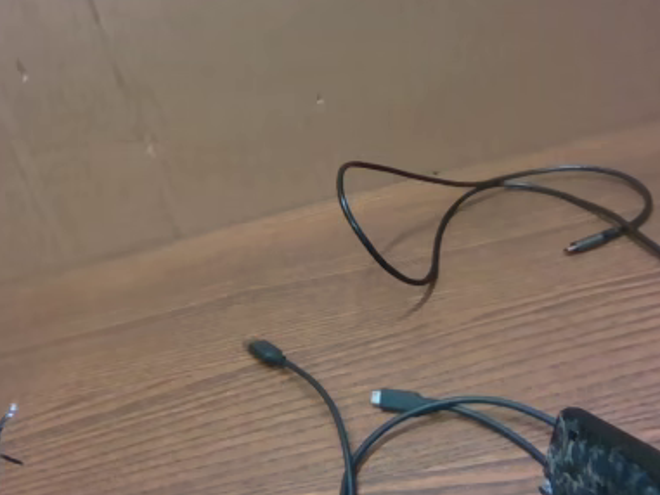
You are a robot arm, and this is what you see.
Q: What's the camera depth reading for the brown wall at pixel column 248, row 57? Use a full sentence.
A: The range from the camera to the brown wall at pixel column 248, row 57 is 56.4 centimetres.
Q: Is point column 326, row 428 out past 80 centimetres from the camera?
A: Nope.
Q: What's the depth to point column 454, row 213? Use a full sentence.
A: Point column 454, row 213 lies at roughly 53.5 centimetres from the camera.
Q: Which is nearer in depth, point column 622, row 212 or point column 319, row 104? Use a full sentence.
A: Looking at point column 622, row 212 and point column 319, row 104, the camera sits closer to point column 622, row 212.
